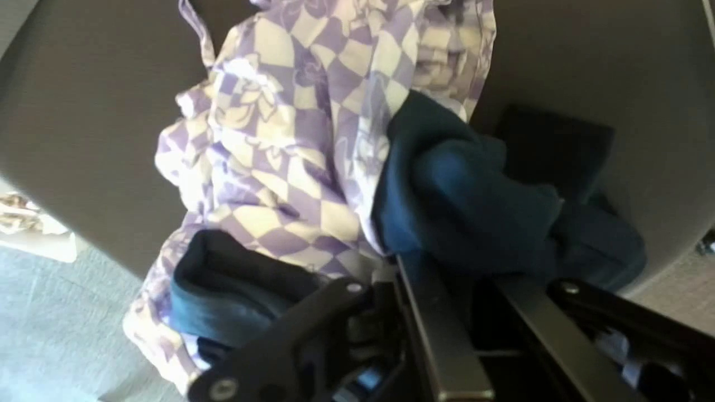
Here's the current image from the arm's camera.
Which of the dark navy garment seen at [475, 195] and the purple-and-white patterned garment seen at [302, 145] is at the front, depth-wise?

dark navy garment

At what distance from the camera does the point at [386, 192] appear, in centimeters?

14.3

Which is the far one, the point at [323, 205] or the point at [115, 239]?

point at [115, 239]

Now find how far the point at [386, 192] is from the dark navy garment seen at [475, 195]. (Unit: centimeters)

3.0

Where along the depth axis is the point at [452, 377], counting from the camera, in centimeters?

7.4

